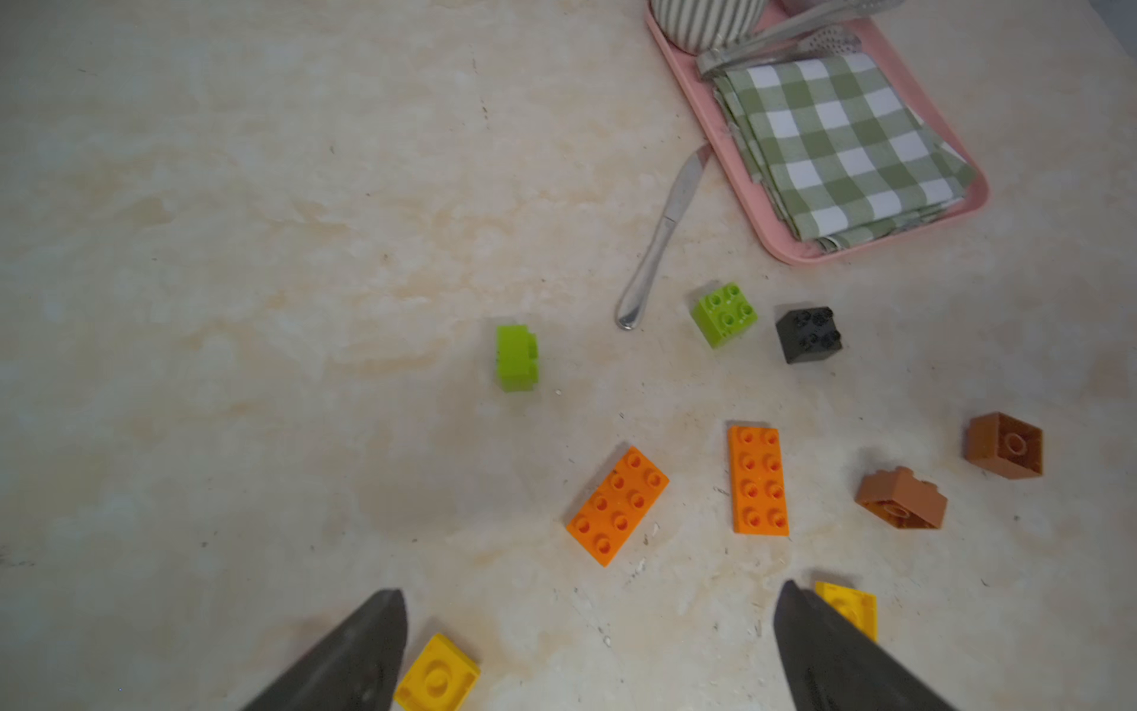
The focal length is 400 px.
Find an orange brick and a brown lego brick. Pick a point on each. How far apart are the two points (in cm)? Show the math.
Orange brick: pixel (606, 522), depth ≈ 23.5 cm
Brown lego brick: pixel (1004, 442), depth ≈ 25.7 cm
Gap across the image ≈ 26.3 cm
Depth gap = 25.7 − 23.5 = 2.2 cm
Total distance = √(gap across the image² + depth gap²) = √(26.3² + 2.2²) = 26.4 cm
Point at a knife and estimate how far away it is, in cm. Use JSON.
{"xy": [629, 309], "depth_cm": 28.8}
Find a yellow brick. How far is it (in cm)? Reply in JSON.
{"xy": [440, 679], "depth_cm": 20.4}
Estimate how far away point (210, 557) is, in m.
0.221
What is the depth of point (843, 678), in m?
0.069
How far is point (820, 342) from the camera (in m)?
0.272
